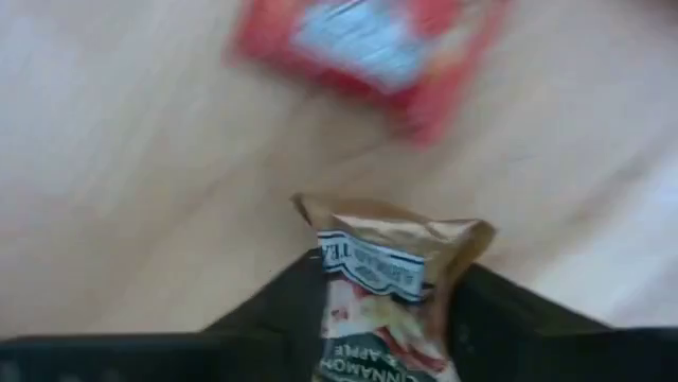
(1) Looking at this photo, what's the depth of the brown-gold sachet at 387,264 in mm?
Solution: 79
(2) is point 570,52 closer than 40 mm to the camera
(yes/no)
Solution: no
(3) For my depth test, please say which of point 537,192 and point 464,249 is the farther object.
Solution: point 537,192
(4) Does the camera see point 256,49 at a greater distance than point 376,168? (yes/no)
Solution: no
(5) Find the depth of point 560,271. (Unit: mm)
Solution: 128
(6) Does the gap between the lens and point 429,162 exceed 200 mm? (yes/no)
Solution: no
(7) How far is point 464,249 located from the brown-gold sachet at 387,264 in mm?
Solution: 18
(8) Checking: how far is point 376,168 from point 560,271 in mm?
Solution: 82
